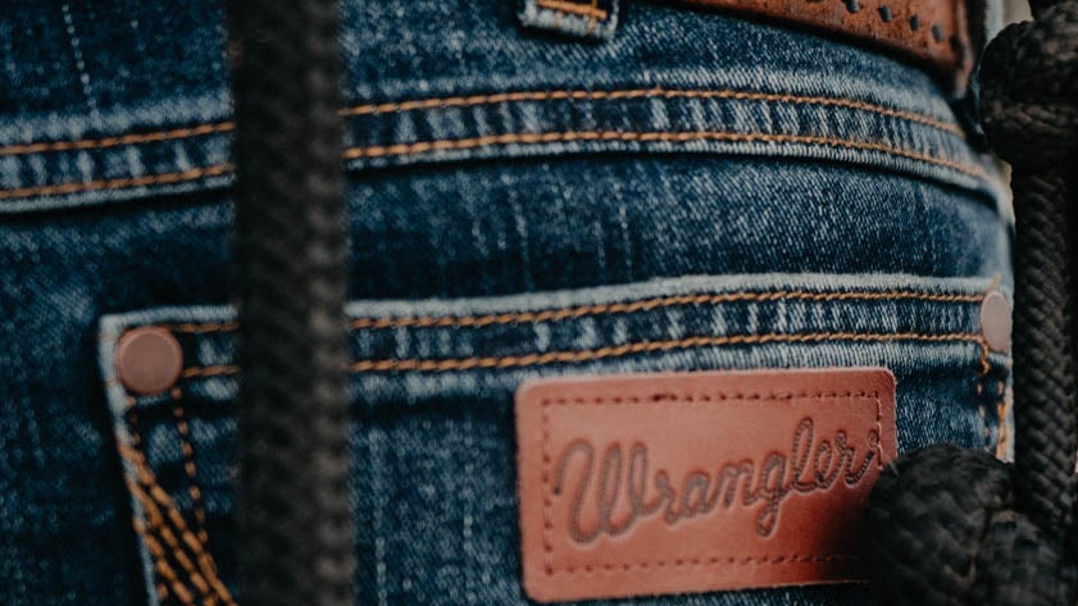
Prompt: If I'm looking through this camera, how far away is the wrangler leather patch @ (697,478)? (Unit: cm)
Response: 45.2 cm

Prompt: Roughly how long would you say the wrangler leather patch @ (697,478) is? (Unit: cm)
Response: 5.8 cm

